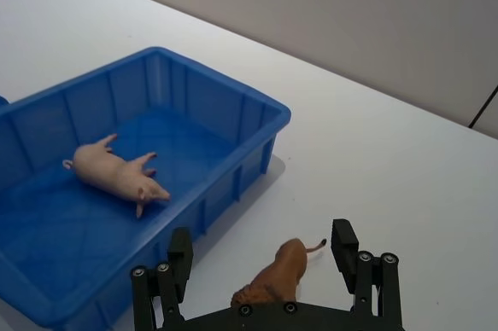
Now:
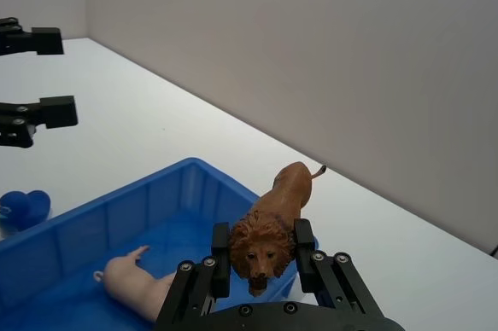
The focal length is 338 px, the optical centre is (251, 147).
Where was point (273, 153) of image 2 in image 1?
[246, 48]
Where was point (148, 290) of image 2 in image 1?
[119, 170]
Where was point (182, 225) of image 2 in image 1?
[154, 120]
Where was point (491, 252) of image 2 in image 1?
[469, 125]
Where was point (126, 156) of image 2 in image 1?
[90, 64]
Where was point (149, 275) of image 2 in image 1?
[119, 159]
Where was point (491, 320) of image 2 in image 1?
[464, 179]
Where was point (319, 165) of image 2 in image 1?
[296, 59]
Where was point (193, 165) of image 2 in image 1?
[156, 54]
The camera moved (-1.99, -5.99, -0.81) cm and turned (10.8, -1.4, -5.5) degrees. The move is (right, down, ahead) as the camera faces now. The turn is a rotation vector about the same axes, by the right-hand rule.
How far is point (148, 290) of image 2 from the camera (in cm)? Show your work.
In image 1: (119, 170)
Lens distortion: small
Corrected for the turn = (119, 170) rotated by (-10.8, 1.4, 5.5) degrees = (120, 222)
Shift in y = 222 - 290 = -68 px
Pixels from centre = 222 - 147 = 75 px
Depth = (focal length * move down - pixels from centre * move ahead) / shift = (338 * (-5.99) - 75 * (-0.81)) / (-68) = (-2024.62 - (-60.75)) / (-68) = -1963.87 / (-68) = 28.9 cm
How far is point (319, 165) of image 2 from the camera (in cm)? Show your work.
In image 1: (296, 59)
Lens distortion: small
Corrected for the turn = (296, 59) rotated by (-10.8, 1.4, 5.5) degrees = (308, 129)
Shift in y = 129 - 165 = -36 px
Pixels from centre = 129 - 147 = -18 px
Depth = (focal length * move down - pixels from centre * move ahead) / shift = (338 * (-5.99) - (-18) * (-0.81)) / (-36) = (-2024.62 - 14.58) / (-36) = -2039.2 / (-36) = 56.6 cm
